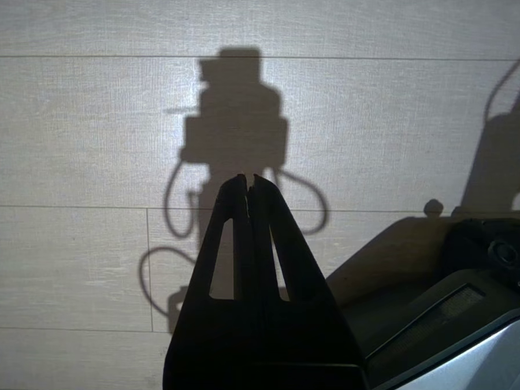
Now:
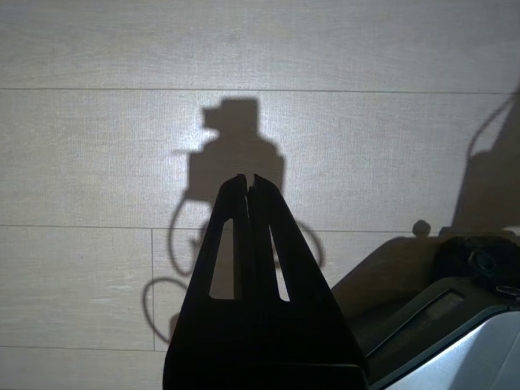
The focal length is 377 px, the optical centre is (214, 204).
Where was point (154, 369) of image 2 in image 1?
[153, 349]
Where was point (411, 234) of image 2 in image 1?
[422, 214]
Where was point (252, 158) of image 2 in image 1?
[254, 133]
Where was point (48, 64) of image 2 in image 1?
[26, 27]
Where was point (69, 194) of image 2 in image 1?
[56, 172]
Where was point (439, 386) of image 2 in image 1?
[453, 388]
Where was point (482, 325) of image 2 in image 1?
[504, 329]
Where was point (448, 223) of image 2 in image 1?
[459, 201]
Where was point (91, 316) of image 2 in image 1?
[86, 298]
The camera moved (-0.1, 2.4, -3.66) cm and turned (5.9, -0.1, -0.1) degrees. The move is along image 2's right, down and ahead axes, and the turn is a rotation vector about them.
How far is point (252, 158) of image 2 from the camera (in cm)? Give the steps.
Same point in image 1: (254, 133)
Lens distortion: small
With the camera's turn undone = (254, 133) rotated by (-5.9, 0.1, 0.1) degrees = (254, 173)
Disparity in y = 173 − 158 = 15 px
Pixels from centre = 173 − 204 = -31 px
Depth = (focal length × move down − pixels from centre × move ahead) ÷ disparity = (377 × 2.4 − (-31) × (-3.66)) ÷ 15 = (904.8 − 113.46) ÷ 15 = 791.34 ÷ 15 = 52.8 cm
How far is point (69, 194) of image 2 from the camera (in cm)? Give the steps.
Same point in image 1: (56, 172)
Lens distortion: small
With the camera's turn undone = (56, 172) rotated by (-5.9, 0.1, 0.1) degrees = (57, 211)
Disparity in y = 211 − 194 = 17 px
Pixels from centre = 211 − 204 = 7 px
Depth = (focal length × move down − pixels from centre × move ahead) ÷ disparity = (377 × 2.4 − 7 × (-3.66)) ÷ 17 = (904.8 − (-25.62)) ÷ 17 = 930.42 ÷ 17 = 54.7 cm
